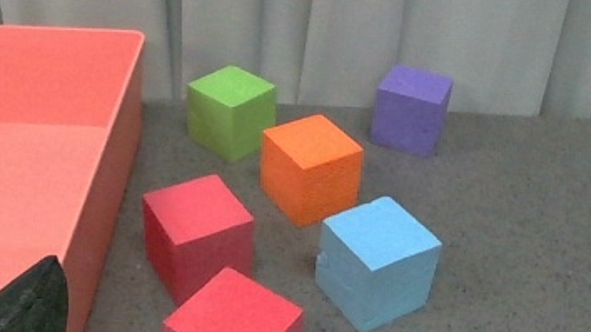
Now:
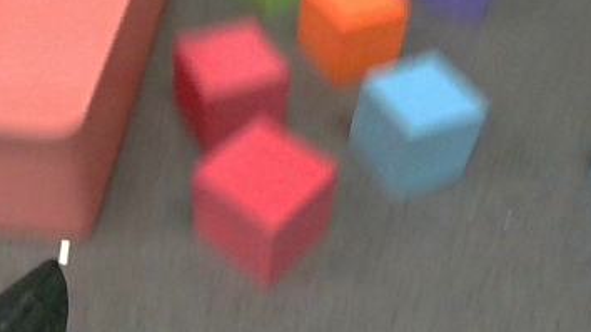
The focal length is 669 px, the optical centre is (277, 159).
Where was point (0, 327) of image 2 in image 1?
on the gripper
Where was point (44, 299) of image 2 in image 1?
on the gripper
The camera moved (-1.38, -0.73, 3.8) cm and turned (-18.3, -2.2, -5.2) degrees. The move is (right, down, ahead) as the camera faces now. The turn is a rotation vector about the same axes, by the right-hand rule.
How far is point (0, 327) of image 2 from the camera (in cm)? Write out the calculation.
Same point in image 1: it moves with the camera, so can't triangulate
Depth ≈ 8.2 cm
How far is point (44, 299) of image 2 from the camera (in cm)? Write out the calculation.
Same point in image 1: it moves with the camera, so can't triangulate
Depth ≈ 9.1 cm
